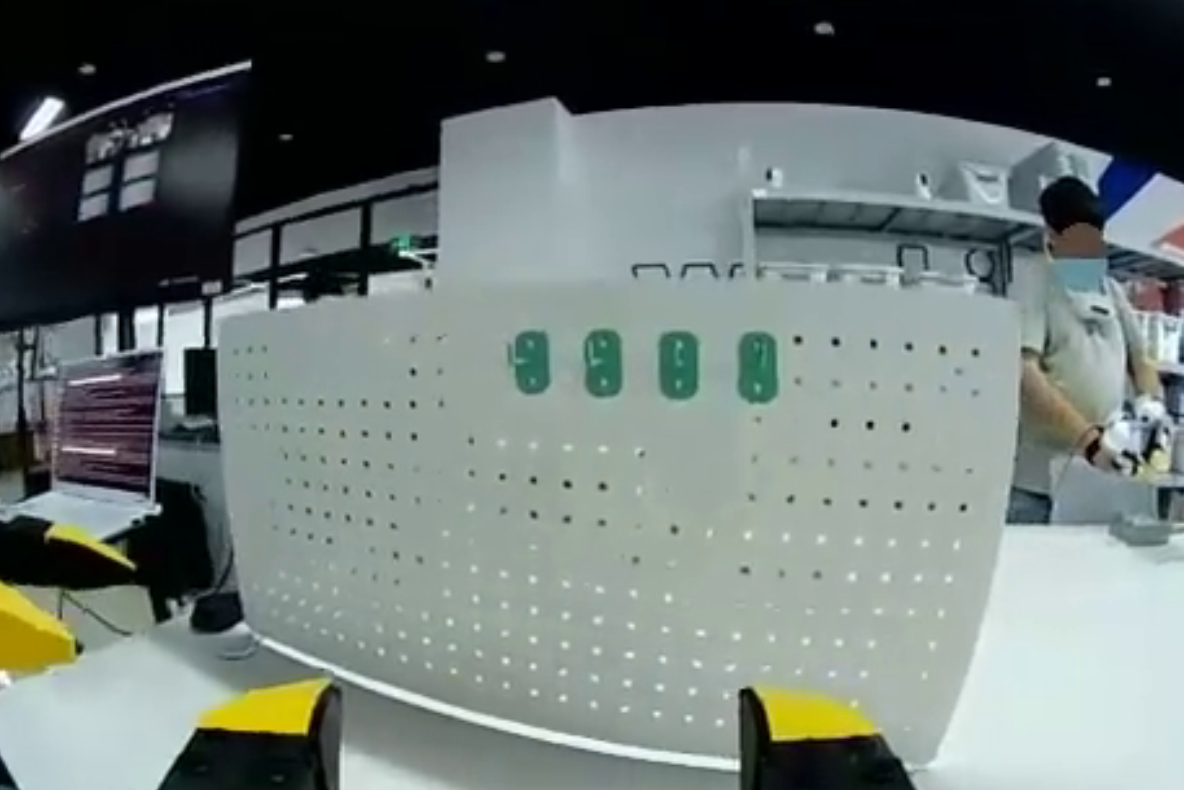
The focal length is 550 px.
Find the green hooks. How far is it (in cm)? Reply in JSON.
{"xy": [680, 366], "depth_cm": 34.5}
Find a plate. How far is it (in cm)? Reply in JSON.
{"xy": [630, 540], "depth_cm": 37.3}
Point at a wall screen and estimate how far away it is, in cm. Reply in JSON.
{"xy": [112, 198], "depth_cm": 57.2}
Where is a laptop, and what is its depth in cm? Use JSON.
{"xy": [99, 433], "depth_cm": 69.4}
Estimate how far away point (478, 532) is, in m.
0.417
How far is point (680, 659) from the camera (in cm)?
36.9
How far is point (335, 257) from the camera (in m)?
4.136
